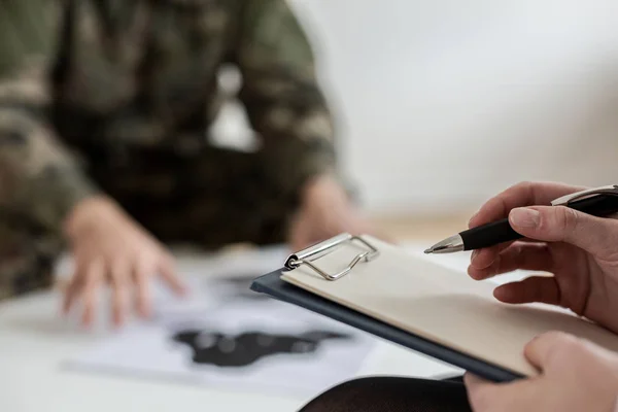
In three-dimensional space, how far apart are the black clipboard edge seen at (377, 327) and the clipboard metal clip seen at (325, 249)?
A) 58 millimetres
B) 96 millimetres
B)
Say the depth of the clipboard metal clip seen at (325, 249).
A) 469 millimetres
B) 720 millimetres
B)
